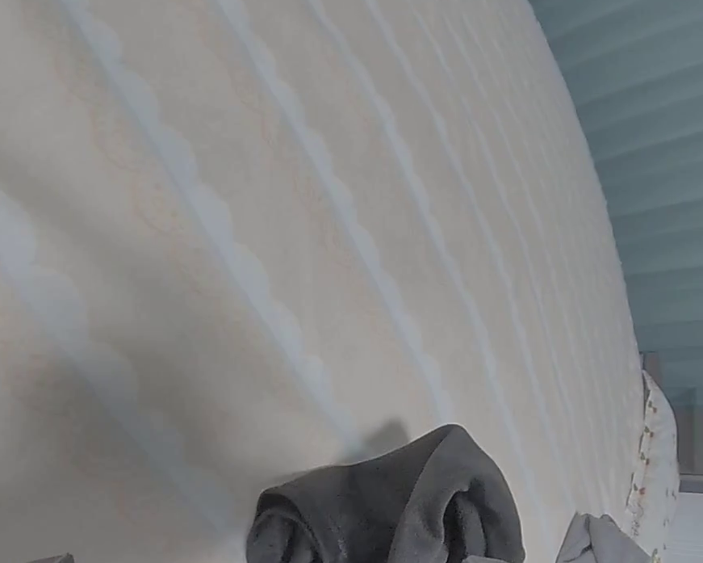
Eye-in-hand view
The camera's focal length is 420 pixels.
Q: Tell me if pixel (353,166) is nearer to the camera than 0.47 m.
A: yep
Q: Which is farther out, pixel (17,384) or pixel (367,438)?
A: pixel (367,438)
Q: Estimate how far from the lens pixel (581,350) is. Measure in meters. No need to be exact.
A: around 0.57 m
Q: Which is the more distant of pixel (115,461) and pixel (543,311)?
A: pixel (543,311)
Q: Kindly provide the distance between pixel (474,2) and pixel (115,461). Measure in meters. No need to be exact.
A: around 0.64 m
Q: Compute the norm of the vector from pixel (353,166) to pixel (17,384). Measure in meters. No need to be exact.
A: around 0.19 m
